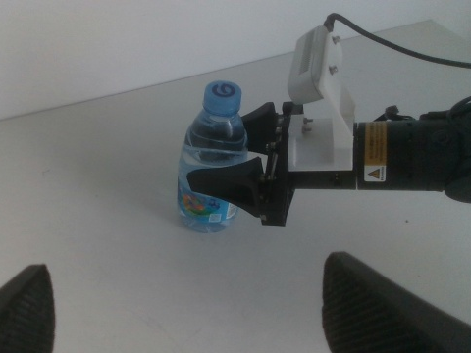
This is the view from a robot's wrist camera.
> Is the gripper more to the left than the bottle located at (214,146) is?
yes
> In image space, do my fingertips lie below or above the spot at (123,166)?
below
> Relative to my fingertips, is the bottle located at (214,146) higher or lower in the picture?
higher
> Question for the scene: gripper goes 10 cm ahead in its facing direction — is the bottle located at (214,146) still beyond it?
yes
